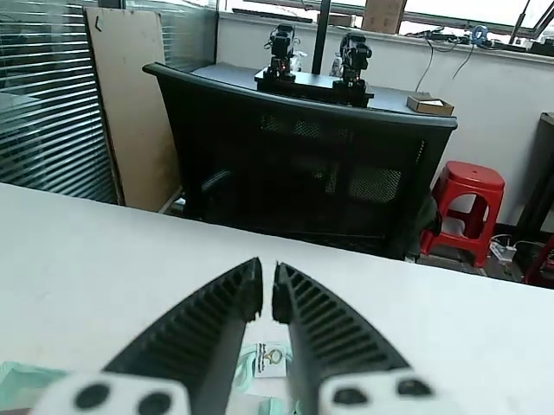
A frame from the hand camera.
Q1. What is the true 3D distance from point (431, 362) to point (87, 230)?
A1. 0.436m.

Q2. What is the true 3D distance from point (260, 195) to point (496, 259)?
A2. 1.541m.

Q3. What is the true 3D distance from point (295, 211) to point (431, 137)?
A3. 0.256m.

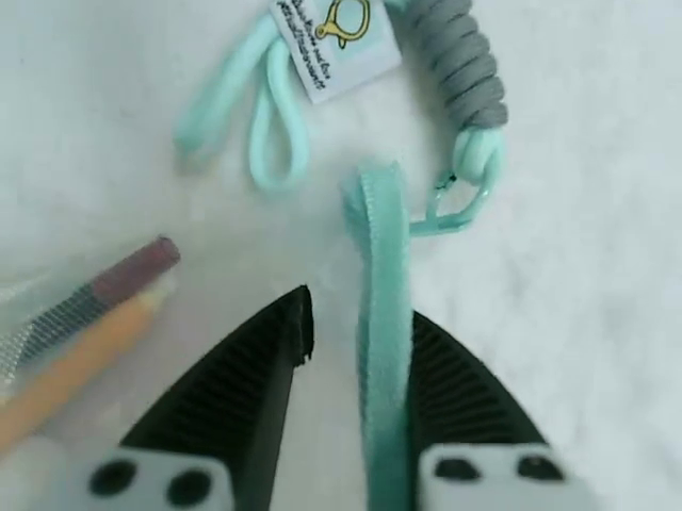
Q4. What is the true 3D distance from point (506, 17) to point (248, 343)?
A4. 0.108m.

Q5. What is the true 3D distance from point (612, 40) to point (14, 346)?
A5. 0.190m.

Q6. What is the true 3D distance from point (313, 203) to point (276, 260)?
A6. 0.020m.

